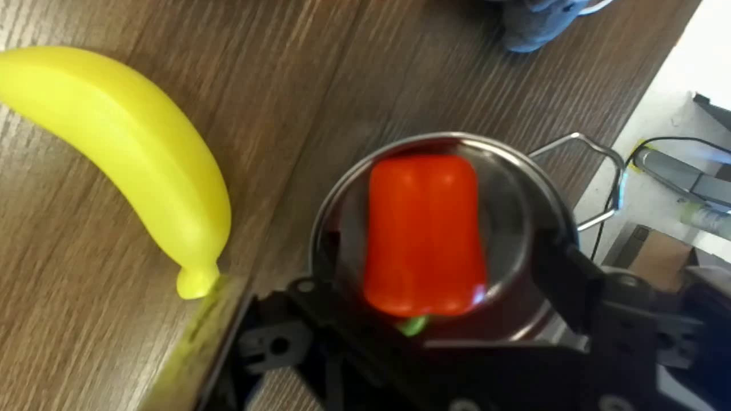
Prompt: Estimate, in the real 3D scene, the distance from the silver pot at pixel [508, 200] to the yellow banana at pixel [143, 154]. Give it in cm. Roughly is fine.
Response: Roughly 13 centimeters

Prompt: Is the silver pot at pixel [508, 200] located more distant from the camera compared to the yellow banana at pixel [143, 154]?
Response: Yep

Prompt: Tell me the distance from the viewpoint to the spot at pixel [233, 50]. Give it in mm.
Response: Roughly 153 millimeters

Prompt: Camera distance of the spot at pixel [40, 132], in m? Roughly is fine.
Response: Roughly 0.14 meters

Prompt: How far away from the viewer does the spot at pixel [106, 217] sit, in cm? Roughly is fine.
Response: Roughly 16 centimeters

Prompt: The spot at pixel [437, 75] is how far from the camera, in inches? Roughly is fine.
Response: Roughly 7 inches

